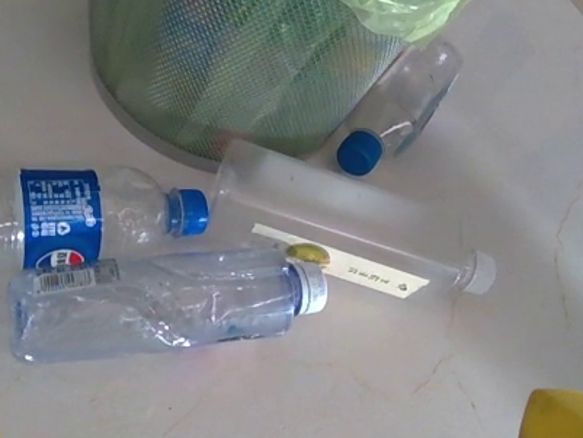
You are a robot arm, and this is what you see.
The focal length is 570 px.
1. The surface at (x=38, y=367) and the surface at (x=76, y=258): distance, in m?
Around 0.065 meters.
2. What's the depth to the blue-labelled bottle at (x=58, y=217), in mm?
I'd say 300 millimeters.
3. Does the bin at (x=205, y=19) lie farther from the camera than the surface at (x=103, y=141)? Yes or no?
No.
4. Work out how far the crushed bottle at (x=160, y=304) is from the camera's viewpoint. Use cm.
30.6 centimeters from the camera.
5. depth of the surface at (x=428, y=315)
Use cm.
Maybe 42.5 centimeters.
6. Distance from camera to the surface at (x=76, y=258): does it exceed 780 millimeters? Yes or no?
No.
